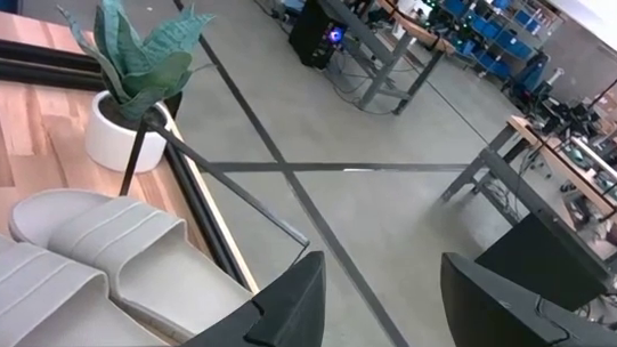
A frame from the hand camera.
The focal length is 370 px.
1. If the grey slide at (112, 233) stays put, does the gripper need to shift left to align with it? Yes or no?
Yes.
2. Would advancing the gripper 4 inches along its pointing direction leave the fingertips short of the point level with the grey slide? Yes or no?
Yes.
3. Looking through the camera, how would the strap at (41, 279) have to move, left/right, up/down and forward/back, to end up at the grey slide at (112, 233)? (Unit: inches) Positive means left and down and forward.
[-0.7, -1.2, 2.3]
